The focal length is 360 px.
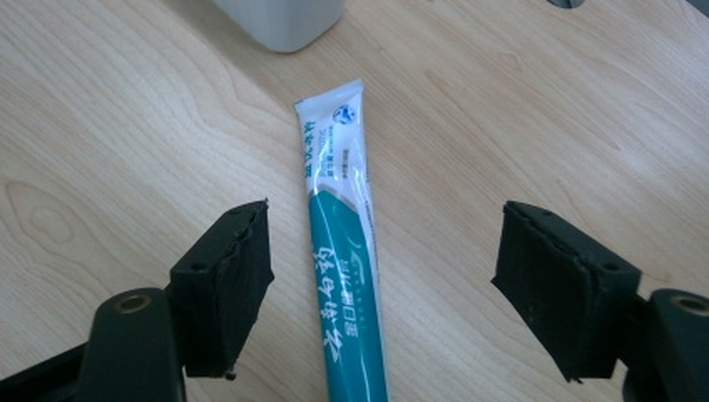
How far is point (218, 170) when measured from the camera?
21.0 cm

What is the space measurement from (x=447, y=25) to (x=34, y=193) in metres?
0.280

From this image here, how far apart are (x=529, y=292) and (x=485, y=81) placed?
0.695ft

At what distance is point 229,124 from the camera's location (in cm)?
21.9

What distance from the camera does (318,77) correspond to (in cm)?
23.8

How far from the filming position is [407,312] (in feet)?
0.680

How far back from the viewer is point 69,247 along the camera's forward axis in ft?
0.609

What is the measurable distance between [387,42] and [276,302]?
188 mm

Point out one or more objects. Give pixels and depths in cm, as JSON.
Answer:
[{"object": "tube", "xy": [338, 252], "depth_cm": 18.2}]

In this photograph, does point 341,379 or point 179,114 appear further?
point 179,114

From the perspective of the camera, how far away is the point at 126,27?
0.228m

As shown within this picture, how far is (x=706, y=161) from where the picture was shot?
0.277 meters

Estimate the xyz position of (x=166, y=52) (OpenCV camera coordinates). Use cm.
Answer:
(-11.7, -9.2, 22.5)

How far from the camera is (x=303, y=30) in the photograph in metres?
0.221

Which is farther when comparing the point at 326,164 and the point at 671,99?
the point at 671,99

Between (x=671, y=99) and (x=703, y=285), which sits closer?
(x=703, y=285)

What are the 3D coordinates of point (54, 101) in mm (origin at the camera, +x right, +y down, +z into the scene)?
(-170, -56, 205)

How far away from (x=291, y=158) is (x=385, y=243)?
0.249 ft
